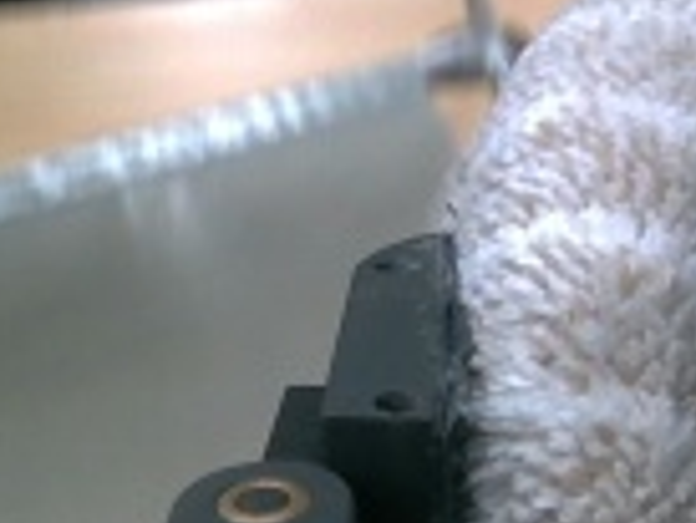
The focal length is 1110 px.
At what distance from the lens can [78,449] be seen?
1.082 feet

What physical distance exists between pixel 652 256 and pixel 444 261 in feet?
0.06

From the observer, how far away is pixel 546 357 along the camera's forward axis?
8.5 centimetres

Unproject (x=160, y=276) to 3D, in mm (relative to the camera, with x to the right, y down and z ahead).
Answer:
(-62, 5, 385)

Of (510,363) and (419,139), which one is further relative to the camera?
(419,139)

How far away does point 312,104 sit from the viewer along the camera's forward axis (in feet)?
1.48

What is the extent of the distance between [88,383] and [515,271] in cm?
28.1

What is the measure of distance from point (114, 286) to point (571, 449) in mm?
322

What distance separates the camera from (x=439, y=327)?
0.09 m

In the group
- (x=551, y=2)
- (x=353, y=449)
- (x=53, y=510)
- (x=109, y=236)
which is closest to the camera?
(x=353, y=449)

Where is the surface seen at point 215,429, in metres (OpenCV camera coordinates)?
(-0.037, 0.048, 0.323)

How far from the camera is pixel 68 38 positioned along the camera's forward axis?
55.1 cm

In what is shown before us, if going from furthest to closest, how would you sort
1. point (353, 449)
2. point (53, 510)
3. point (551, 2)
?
1. point (551, 2)
2. point (53, 510)
3. point (353, 449)

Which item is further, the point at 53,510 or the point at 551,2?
the point at 551,2

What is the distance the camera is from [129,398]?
0.34 m

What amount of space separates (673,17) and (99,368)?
0.930 feet

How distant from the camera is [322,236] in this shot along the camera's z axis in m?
0.38

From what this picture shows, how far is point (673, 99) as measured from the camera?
0.09m

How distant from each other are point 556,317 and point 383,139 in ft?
1.11

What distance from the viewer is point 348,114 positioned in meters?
0.44

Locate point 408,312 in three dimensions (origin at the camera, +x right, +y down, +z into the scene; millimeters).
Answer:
(5, 4, 89)

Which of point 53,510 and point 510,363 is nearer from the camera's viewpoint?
point 510,363
